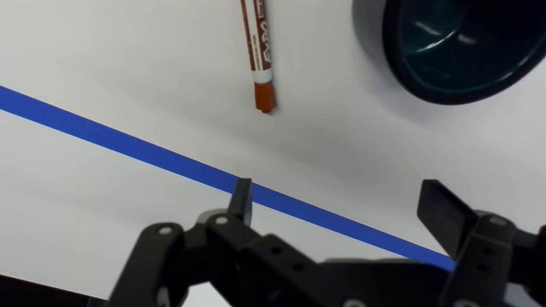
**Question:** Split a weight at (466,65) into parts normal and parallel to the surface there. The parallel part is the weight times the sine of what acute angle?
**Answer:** About 89°

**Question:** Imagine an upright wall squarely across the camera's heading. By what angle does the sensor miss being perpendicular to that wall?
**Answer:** About 31°

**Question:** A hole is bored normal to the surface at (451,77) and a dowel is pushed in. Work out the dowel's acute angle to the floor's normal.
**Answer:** About 87°

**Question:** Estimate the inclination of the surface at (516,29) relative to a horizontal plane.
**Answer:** About 87°

